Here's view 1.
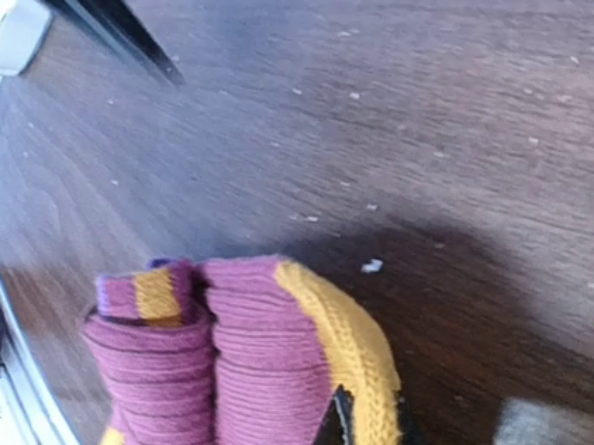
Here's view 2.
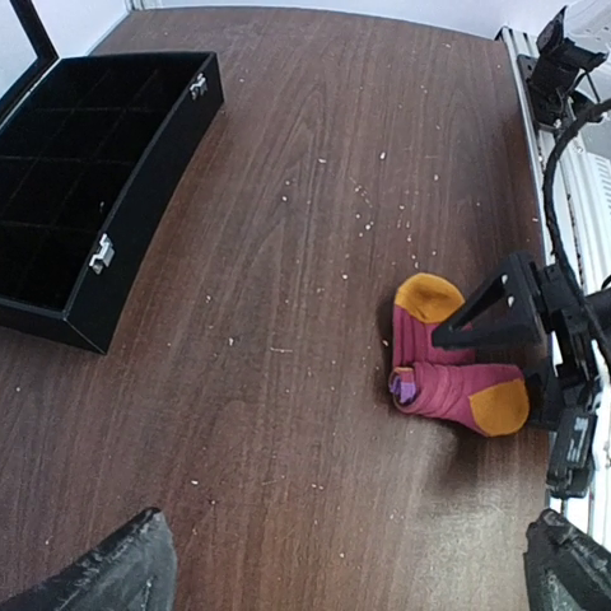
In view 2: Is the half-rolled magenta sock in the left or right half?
right

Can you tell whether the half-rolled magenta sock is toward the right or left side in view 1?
left

